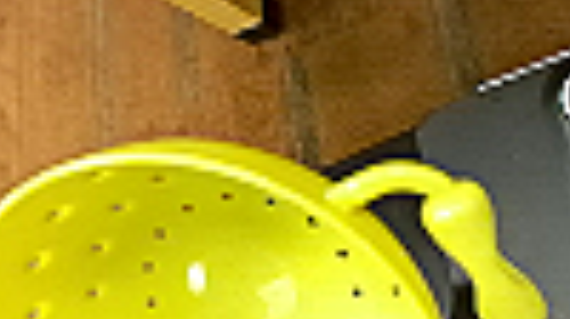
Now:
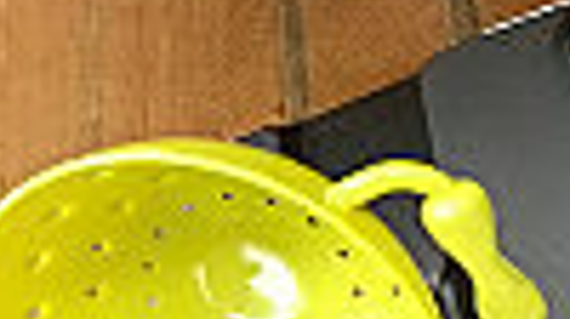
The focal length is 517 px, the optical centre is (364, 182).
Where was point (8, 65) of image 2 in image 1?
[21, 177]
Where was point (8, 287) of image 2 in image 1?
moved
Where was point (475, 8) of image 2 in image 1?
hidden
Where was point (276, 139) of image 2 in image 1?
out of view
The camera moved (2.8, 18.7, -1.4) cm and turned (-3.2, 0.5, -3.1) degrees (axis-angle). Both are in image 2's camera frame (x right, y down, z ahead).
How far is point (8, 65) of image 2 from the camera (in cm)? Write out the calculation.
Same point in image 1: (21, 177)
Lens distortion: small
Without the rotation = (21, 177) rotated by (3.2, -0.5, 3.1) degrees = (15, 129)
Shift in y = 129 - 65 = 64 px
Pixels from centre = 129 - 182 = -53 px
Depth = (focal length * move down - pixels from centre * move ahead) / shift = (517 * 18.7 - (-53) * (-1.4)) / 64 = (9667.9 - 74.2) / 64 = 9593.7 / 64 = 149.9 cm
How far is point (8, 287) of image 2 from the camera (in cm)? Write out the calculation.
Same point in image 1: it moved, so can't triangulate
Depth by eye ~ 14.1 cm
